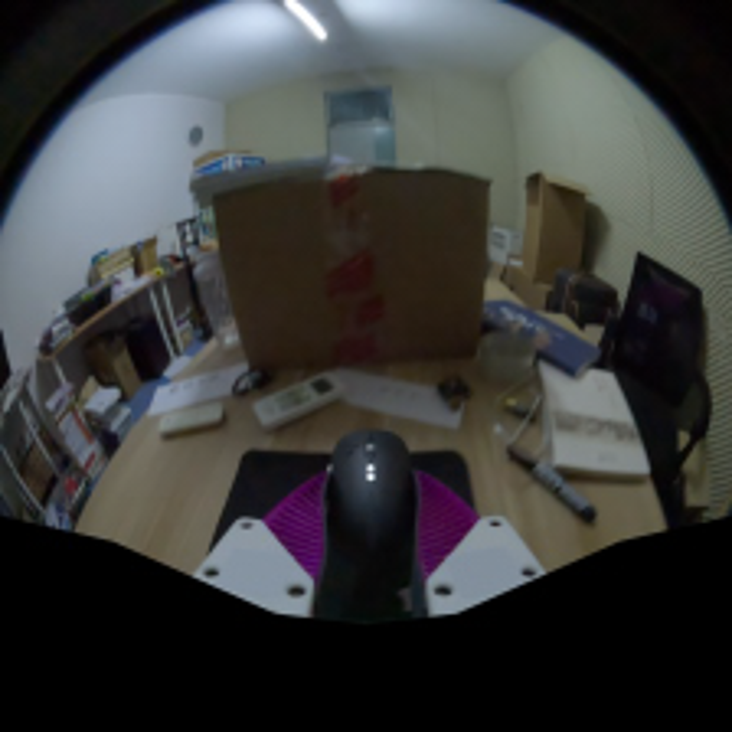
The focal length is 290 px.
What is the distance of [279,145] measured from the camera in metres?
2.860

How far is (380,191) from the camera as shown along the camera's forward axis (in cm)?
33.2

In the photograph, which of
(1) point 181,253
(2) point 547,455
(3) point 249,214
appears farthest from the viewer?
(1) point 181,253

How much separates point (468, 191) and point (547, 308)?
1.643 meters

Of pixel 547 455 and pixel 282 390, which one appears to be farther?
pixel 282 390

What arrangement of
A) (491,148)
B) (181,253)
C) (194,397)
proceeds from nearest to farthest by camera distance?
1. (194,397)
2. (181,253)
3. (491,148)

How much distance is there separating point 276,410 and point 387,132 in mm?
3782

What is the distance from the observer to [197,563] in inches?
7.55

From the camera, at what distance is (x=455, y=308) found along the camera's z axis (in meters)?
0.431

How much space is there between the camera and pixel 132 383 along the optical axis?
64.41 inches

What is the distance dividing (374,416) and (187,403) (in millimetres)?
320

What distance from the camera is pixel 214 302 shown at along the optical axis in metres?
0.501

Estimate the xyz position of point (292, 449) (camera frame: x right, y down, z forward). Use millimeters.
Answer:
(-91, 104, 334)

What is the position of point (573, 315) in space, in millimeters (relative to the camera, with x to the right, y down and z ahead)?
(1178, -284, 1293)

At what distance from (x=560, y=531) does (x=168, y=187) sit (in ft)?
12.249

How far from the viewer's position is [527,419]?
1.074ft

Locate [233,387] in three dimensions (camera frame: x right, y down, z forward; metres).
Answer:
(-0.221, 0.037, 0.439)

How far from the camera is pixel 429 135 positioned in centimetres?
259.6

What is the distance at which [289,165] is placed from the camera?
0.352 meters

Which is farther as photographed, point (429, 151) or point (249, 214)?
point (429, 151)

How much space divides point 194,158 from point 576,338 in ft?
13.244

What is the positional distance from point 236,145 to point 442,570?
4677mm

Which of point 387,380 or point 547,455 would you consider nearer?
point 547,455
